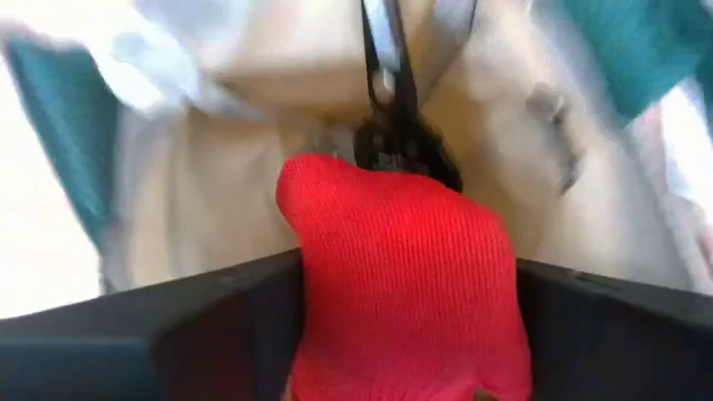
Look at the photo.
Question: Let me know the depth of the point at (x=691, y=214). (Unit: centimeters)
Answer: 19.4

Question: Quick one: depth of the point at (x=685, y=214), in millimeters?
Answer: 194

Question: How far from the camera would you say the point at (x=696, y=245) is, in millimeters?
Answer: 193

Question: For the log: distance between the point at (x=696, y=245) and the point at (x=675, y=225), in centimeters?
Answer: 1.5

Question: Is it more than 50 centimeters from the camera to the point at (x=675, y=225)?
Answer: No.

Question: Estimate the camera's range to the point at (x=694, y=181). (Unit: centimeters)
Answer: 18.2

